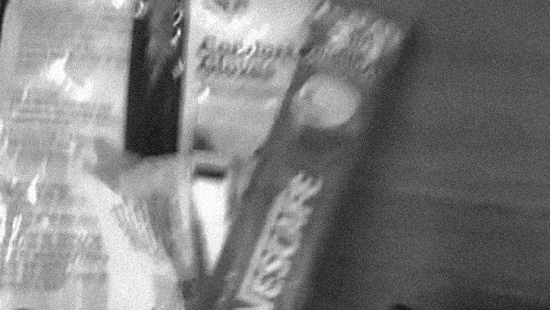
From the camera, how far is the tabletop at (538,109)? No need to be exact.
8 inches from the camera.

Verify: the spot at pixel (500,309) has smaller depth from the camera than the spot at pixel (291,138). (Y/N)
N

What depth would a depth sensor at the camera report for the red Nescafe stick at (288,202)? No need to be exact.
Maybe 6 inches.

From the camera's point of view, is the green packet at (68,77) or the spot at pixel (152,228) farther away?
That's the green packet at (68,77).

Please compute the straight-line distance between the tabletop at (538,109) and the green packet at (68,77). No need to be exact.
It comes to 7 inches.

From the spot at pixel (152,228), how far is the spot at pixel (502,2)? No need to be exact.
Just about 6 inches.

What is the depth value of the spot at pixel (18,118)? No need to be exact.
The depth is 7 inches.

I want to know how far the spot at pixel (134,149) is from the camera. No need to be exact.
Roughly 7 inches.

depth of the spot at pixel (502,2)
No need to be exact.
I'd say 8 inches.

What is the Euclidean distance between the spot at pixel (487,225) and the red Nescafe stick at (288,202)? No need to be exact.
That's roughly 3 inches.

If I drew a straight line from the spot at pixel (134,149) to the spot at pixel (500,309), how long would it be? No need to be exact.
approx 6 inches

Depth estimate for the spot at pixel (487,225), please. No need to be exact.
About 8 inches.

